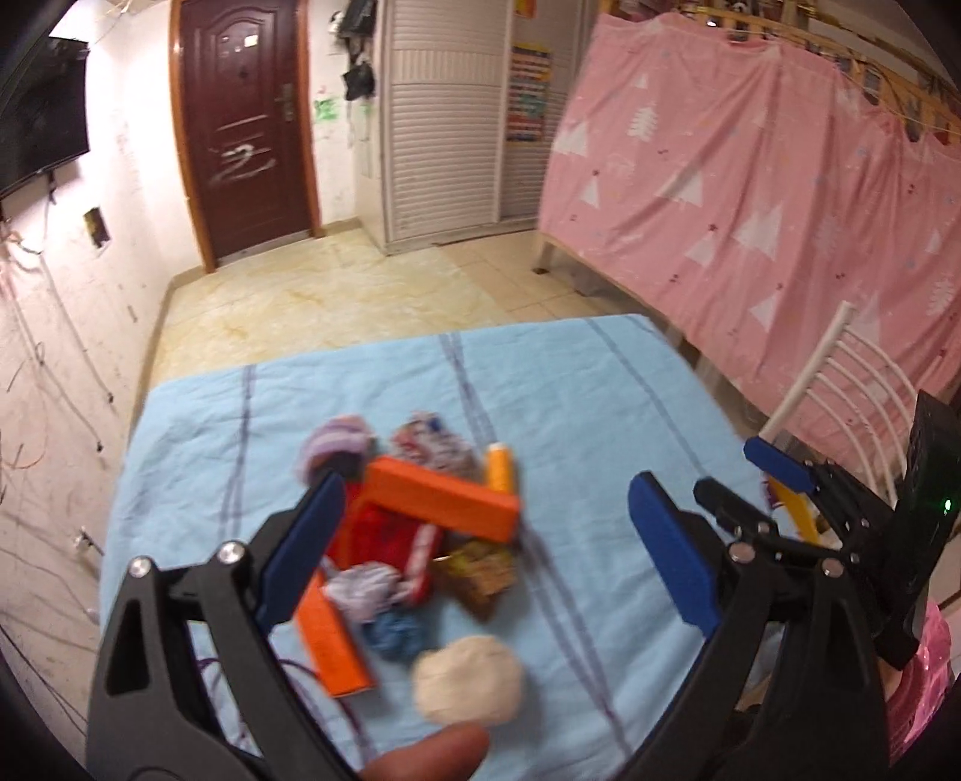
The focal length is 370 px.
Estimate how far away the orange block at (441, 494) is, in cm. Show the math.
Physical span ≈ 3.0 cm
Edges: (433, 524), (448, 475)
Span in the image = √((448 − 433)² + (524 − 475)²) = 51 px
Distance = focal length × physical span / span in the image = 370 × 3.0 / 51 = 21.8 cm
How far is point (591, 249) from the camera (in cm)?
160.6
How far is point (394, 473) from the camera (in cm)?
20.6
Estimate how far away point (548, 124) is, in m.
2.03
